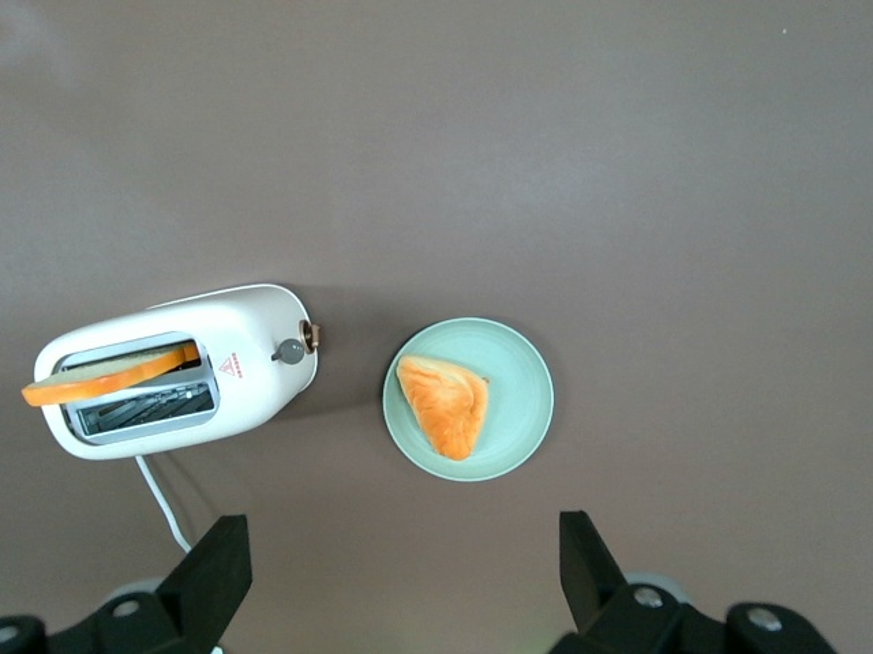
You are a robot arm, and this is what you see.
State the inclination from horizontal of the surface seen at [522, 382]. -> Approximately 9 degrees
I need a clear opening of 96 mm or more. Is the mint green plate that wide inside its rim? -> Yep
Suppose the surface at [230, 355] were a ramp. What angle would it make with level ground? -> Approximately 3 degrees
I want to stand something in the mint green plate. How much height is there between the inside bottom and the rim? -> Approximately 11 mm
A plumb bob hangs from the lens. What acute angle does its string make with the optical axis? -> Approximately 9 degrees
